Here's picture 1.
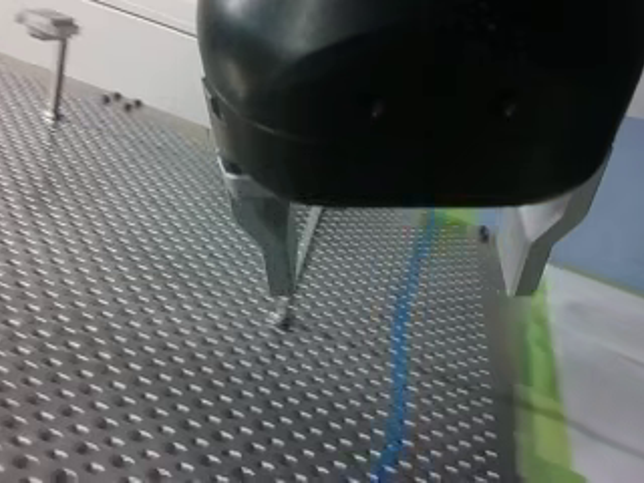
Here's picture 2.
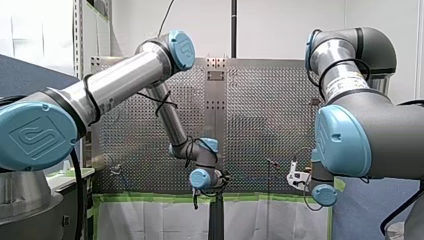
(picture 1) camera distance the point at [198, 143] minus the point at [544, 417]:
0.31 metres
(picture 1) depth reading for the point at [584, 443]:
0.45 metres
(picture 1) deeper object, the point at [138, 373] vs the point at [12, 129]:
the point at [12, 129]
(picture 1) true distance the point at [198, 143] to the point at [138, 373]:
0.45 metres
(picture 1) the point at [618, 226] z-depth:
0.98 metres
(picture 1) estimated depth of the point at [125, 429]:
0.34 metres
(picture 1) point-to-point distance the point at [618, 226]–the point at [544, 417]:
0.62 metres
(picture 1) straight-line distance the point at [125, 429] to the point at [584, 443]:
0.33 metres
